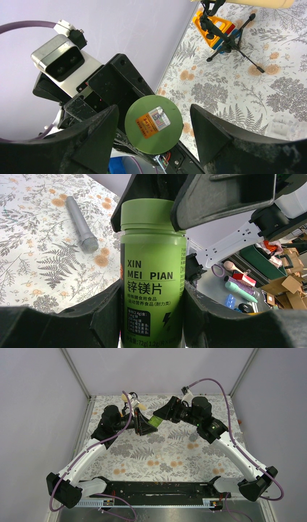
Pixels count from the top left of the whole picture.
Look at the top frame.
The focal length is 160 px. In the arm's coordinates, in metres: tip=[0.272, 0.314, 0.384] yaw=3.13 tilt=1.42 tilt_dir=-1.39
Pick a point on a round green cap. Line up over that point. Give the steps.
Round green cap: pixel (153, 124)
Spot straight below the gripper: (285, 140)
Offset right in the image ≈ 0.007 m (measured parallel to the ground, though from here the point appears left of the landing spot)
Offset up in the image ≈ -0.018 m (measured parallel to the ground, though from here the point appears above the landing spot)
Image right, in the arm's axes = (cos(yaw), sin(yaw)) = (cos(3.13), sin(3.13)) = (-1.000, 0.012)
Image up, in the arm's axes = (-sin(yaw), cos(yaw)) = (-0.012, -1.000)
Move = offset right · image right + offset up · image up = 0.007 · (-1.000, 0.012) + (-0.018) · (-0.012, -1.000) = (-0.007, 0.018) m
Target = tip + move = (0.272, 0.314) + (-0.007, 0.018) = (0.265, 0.332) m
Distance to move = √((-0.007)² + 0.018²) = 0.019 m
Lined up before moving (within 0.02 m)? 0.019 < 0.02, so yes
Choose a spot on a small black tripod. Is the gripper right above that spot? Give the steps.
Small black tripod: pixel (226, 38)
Spot straight below the gripper: (285, 140)
Offset right in the image ≈ -0.032 m
Offset up in the image ≈ 0.277 m
Image right, in the arm's axes = (cos(yaw), sin(yaw)) = (cos(3.13), sin(3.13)) = (-1.000, 0.012)
Image up, in the arm's axes = (-sin(yaw), cos(yaw)) = (-0.012, -1.000)
Move = offset right · image right + offset up · image up = -0.032 · (-1.000, 0.012) + 0.277 · (-0.012, -1.000) = (0.029, -0.277) m
Target = tip + move = (0.272, 0.314) + (0.029, -0.277) = (0.301, 0.037) m
Distance to move = √(0.029² + (-0.277)²) = 0.279 m
Lined up (within 0.02 m)? 0.279 ≥ 0.02, so no
